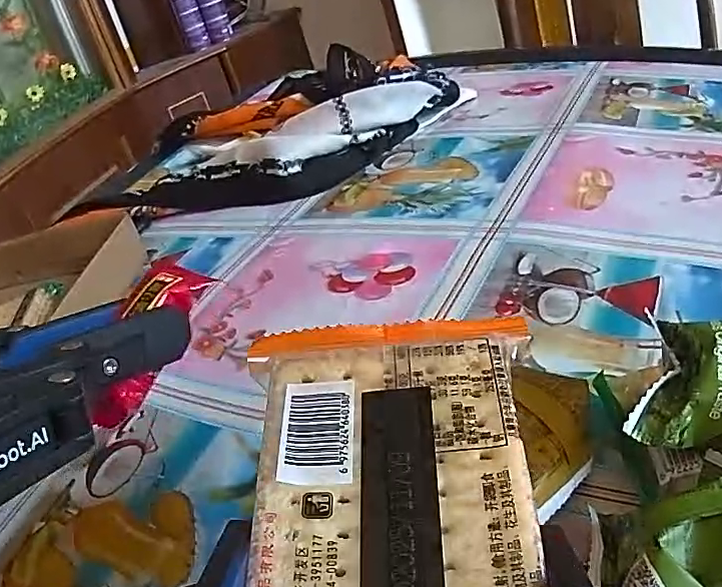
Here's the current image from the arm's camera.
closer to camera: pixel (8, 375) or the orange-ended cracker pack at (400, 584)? Looks like the orange-ended cracker pack at (400, 584).
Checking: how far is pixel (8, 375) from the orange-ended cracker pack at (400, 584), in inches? I'd say 4.2in.
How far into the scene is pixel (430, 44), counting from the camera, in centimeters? It's roughly 156.6cm from the lens.
